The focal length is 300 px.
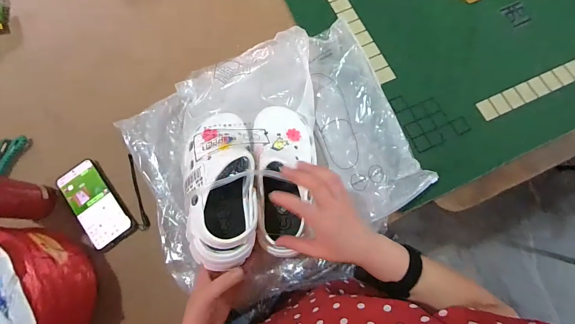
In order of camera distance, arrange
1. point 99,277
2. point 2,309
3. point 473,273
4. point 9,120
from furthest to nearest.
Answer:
point 473,273 > point 9,120 > point 99,277 > point 2,309

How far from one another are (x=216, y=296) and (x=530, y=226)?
144.8cm

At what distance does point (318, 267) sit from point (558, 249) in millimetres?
1364

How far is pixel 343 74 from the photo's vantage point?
538 mm

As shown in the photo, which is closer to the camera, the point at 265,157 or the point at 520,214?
the point at 265,157

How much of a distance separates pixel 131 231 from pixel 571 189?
1.758m

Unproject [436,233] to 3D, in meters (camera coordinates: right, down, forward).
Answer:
(0.629, 0.300, 1.256)

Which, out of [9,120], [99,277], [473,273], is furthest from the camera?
[473,273]

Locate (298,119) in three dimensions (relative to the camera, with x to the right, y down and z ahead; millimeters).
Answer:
(19, -74, 519)

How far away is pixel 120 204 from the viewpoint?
528 mm

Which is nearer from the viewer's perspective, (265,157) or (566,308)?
(265,157)

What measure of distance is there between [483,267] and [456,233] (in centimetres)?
17.2

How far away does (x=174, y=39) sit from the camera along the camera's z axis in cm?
65.5

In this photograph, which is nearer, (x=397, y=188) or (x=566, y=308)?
(x=397, y=188)

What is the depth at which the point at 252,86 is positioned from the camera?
1.843 ft

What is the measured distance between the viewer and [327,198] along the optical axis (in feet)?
1.255

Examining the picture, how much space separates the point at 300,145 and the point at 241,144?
0.325 ft

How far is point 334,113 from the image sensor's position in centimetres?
55.3

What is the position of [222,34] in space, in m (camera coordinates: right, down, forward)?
(-0.146, -0.286, 0.670)

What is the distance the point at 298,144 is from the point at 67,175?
0.430 m

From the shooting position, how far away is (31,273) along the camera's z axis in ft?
1.321

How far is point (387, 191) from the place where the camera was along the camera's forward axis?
0.509 metres

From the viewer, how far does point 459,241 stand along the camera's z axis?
1.222 metres
